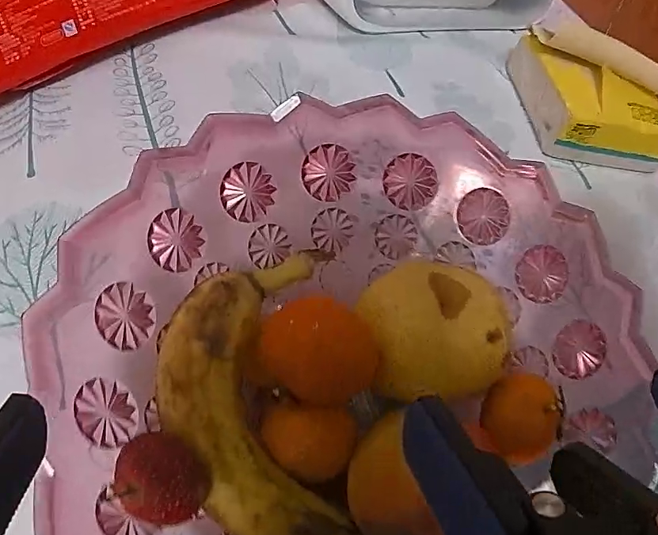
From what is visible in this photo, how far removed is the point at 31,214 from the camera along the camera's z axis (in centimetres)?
25.3

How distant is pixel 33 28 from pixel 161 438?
28.7cm

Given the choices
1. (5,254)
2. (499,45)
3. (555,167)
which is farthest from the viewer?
(499,45)

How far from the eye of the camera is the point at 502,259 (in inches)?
9.70

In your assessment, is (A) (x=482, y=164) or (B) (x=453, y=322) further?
(A) (x=482, y=164)

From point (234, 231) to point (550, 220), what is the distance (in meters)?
0.162

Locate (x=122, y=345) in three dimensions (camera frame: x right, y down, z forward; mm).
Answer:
(-84, 33, 186)

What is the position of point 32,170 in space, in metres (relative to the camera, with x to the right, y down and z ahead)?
(-0.188, -0.064, 0.268)

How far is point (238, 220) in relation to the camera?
0.230 meters

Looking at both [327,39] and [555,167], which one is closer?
[555,167]

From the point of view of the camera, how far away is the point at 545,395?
0.192 metres

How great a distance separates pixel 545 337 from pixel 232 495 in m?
0.168

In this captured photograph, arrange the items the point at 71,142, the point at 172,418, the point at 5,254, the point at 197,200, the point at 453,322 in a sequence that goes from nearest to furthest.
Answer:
the point at 172,418 → the point at 453,322 → the point at 197,200 → the point at 5,254 → the point at 71,142

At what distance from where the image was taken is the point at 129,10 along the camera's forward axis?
11.72 inches

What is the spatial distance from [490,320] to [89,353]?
16.3 centimetres

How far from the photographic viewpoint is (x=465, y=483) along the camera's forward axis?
3.42 inches

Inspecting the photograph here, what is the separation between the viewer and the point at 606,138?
0.322 metres

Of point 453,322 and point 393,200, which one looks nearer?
point 453,322

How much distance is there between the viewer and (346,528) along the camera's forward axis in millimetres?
173

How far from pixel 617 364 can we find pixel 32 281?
0.308 metres

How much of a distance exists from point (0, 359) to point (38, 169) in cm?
13.1

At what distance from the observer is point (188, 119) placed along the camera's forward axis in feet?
1.002

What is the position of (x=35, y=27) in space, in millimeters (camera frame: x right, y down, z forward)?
(-192, -169, 260)
